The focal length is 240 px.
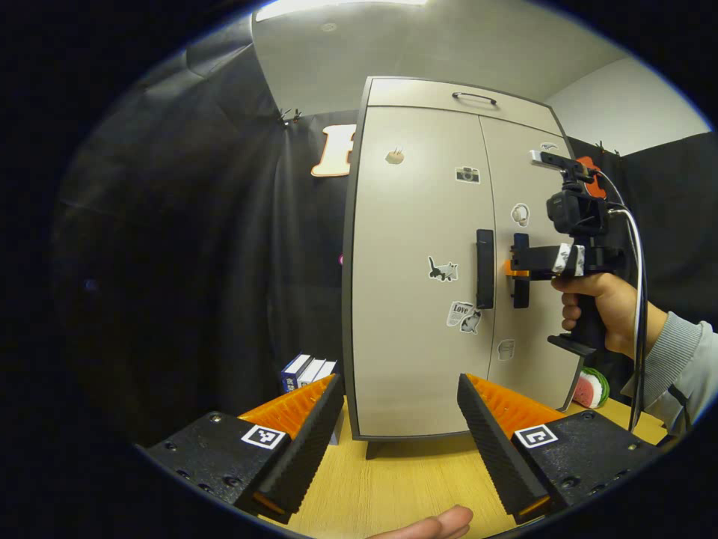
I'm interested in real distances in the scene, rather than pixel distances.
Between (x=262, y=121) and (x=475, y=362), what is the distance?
0.991 metres

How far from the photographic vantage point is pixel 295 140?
0.848m

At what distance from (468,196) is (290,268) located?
2.107 ft

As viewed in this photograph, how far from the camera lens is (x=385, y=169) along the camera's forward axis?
0.379 metres

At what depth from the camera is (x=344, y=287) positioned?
0.381 metres

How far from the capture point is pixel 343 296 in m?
0.381

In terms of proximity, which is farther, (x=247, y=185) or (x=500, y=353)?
(x=247, y=185)

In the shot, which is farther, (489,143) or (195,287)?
(195,287)

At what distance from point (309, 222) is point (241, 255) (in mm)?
267

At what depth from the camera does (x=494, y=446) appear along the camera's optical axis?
5.9cm

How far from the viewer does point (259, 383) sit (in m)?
0.687

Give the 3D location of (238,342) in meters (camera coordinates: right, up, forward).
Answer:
(-0.374, -0.243, 0.634)

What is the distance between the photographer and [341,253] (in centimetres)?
80.8

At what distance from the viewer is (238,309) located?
25.79 inches

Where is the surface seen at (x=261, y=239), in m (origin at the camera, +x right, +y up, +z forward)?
(-0.343, 0.116, 0.782)

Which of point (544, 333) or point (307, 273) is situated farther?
point (307, 273)

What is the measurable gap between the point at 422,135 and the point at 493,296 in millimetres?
353

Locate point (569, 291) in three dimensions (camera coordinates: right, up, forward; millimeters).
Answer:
(223, -26, 182)

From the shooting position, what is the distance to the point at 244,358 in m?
0.642

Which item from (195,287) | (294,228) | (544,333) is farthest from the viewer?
(294,228)

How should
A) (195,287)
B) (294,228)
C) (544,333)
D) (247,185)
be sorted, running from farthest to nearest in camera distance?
(294,228), (247,185), (195,287), (544,333)

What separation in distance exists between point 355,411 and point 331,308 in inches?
18.22

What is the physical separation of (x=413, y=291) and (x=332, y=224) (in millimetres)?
523
